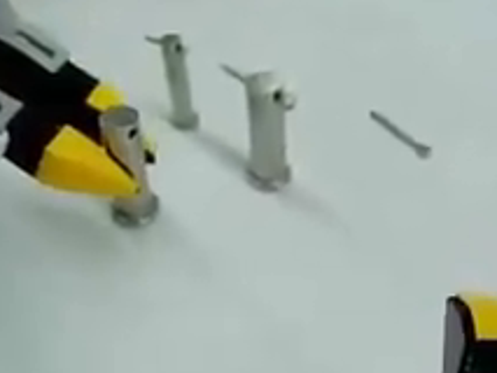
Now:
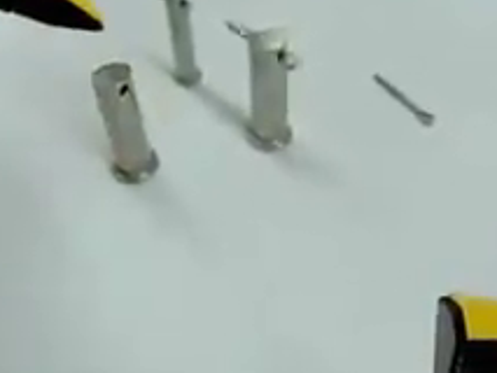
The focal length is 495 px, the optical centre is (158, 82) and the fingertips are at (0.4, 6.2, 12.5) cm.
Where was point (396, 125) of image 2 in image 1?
[393, 159]
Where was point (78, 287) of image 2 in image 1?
[82, 330]
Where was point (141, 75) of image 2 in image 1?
[143, 120]
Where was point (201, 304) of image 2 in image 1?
[206, 342]
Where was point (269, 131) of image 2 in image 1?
[268, 172]
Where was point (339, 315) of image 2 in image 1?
[342, 346]
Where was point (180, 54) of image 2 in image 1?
[177, 99]
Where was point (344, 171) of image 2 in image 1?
[343, 206]
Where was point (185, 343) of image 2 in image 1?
out of view
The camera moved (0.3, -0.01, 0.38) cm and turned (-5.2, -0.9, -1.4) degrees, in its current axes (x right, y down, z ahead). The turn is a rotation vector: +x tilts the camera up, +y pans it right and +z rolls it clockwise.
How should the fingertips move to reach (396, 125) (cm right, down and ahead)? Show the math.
Match in image 1: (393, 159)
Lens distortion: too large to triangulate
Depth ~ 25.9 cm
Right of the camera ~ 13.6 cm
Down from the camera ~ 2.5 cm
Offset = (right, down, depth) - fingertips = (13.6, 2.5, 25.9) - (0.4, 6.2, 12.5) = (13.2, -3.7, 13.4) cm
If I closed now, would that point be between the fingertips? no
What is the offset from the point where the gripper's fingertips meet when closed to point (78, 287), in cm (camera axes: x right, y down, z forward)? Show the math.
Match in image 1: (82, 330)
Lens distortion: too large to triangulate
Depth ~ 21.1 cm
Right of the camera ~ -3.7 cm
Down from the camera ~ 9.4 cm
Offset = (right, down, depth) - fingertips = (-3.7, 9.4, 21.1) - (0.4, 6.2, 12.5) = (-4.1, 3.2, 8.6) cm
If I closed now, would that point be between the fingertips? no
